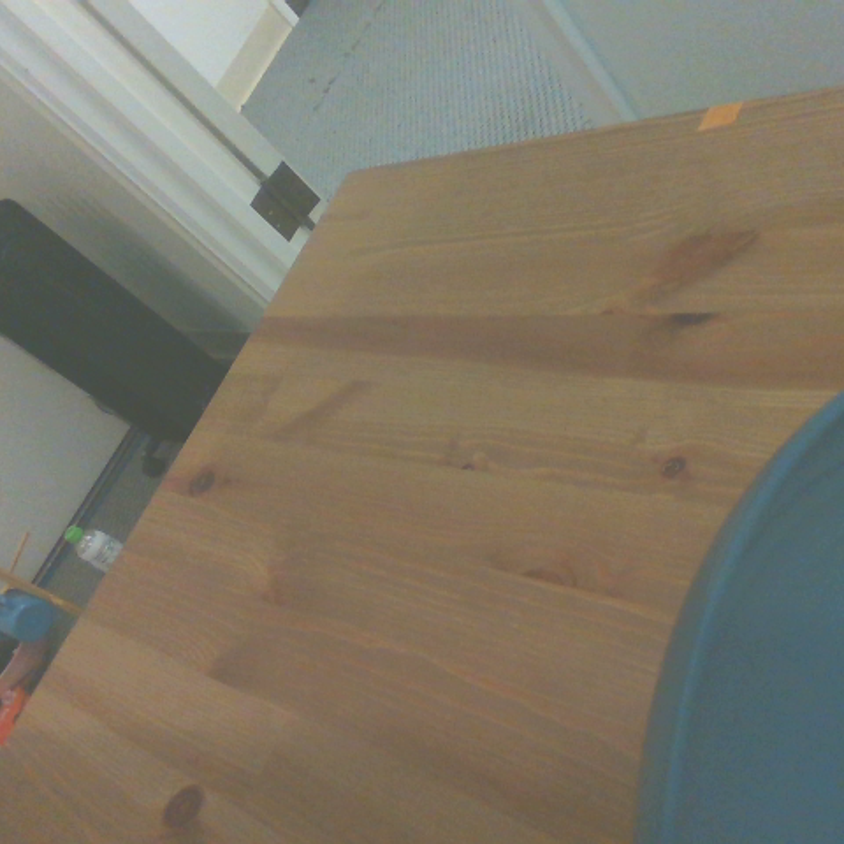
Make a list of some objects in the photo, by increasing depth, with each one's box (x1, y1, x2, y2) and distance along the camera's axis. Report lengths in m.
orange tape piece: [698, 102, 744, 132], 0.556 m
plastic bottle: [65, 526, 123, 573], 2.122 m

